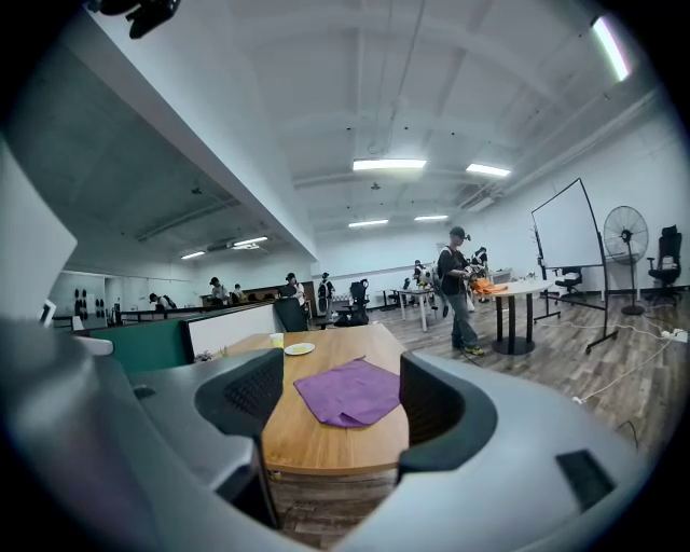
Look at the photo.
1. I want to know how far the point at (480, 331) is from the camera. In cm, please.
211.5 cm.
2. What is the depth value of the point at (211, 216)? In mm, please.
3632 mm.
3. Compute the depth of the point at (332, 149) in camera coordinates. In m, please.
2.669 m.
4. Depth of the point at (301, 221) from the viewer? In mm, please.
3809 mm.
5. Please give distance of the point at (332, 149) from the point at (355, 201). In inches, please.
77.5 in.
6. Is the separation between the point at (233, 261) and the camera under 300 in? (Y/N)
Y.
